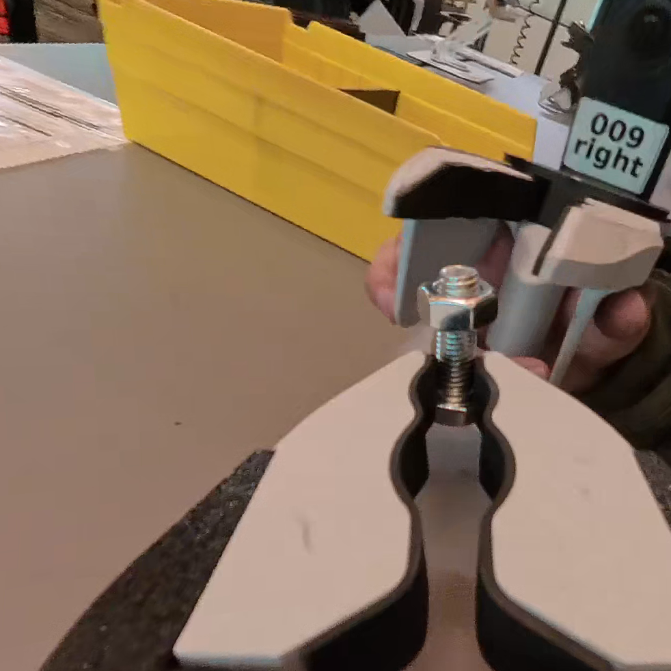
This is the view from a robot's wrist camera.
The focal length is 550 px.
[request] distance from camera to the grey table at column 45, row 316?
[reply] 30.0 centimeters
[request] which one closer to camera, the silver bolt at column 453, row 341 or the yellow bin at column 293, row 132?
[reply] the silver bolt
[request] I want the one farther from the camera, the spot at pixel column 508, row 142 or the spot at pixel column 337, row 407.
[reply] the spot at pixel column 508, row 142
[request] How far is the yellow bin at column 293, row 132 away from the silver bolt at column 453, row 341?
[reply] 31.8 centimeters
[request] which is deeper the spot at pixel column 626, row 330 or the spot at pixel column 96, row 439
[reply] the spot at pixel column 96, row 439
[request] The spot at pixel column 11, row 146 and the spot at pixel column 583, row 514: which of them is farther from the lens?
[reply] the spot at pixel column 11, row 146
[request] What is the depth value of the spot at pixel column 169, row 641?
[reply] 6.6 centimeters
